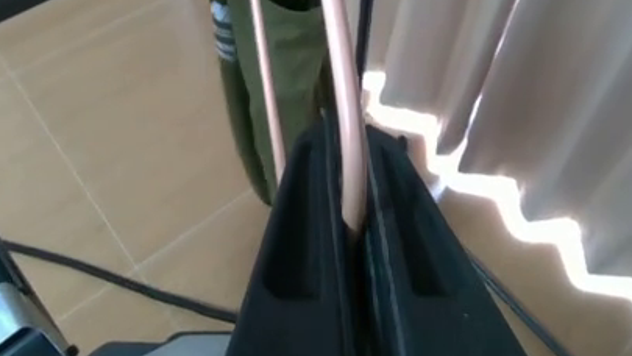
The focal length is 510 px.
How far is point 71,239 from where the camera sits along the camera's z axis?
1243 millimetres

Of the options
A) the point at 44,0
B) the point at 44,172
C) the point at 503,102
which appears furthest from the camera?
the point at 44,0

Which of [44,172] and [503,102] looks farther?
[44,172]

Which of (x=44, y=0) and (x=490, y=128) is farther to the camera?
(x=44, y=0)

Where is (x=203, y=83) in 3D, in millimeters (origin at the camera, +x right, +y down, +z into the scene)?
(-322, -271, 1451)

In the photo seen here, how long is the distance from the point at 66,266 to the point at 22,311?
34.75 inches

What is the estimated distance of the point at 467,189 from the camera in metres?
1.23

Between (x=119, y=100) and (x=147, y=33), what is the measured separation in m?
0.27

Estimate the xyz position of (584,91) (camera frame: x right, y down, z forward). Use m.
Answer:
(0.458, -0.148, 0.869)

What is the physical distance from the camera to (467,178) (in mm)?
1243

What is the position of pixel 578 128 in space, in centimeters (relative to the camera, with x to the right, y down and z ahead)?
(47.6, -9.0, 92.7)

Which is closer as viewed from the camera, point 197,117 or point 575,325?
point 575,325

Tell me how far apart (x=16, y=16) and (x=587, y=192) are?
69.99 inches

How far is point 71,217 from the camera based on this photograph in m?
1.27

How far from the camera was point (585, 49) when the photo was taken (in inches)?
32.05

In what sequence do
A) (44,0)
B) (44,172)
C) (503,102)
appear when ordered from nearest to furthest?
(503,102) < (44,172) < (44,0)

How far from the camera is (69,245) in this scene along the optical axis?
123.7cm

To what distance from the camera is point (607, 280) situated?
1100 millimetres

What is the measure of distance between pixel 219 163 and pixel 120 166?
26.5 cm

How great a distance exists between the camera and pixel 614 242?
1065 mm

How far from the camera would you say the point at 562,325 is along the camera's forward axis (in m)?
1.06

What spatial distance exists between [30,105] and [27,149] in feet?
0.52

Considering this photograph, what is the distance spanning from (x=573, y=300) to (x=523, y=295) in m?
0.10
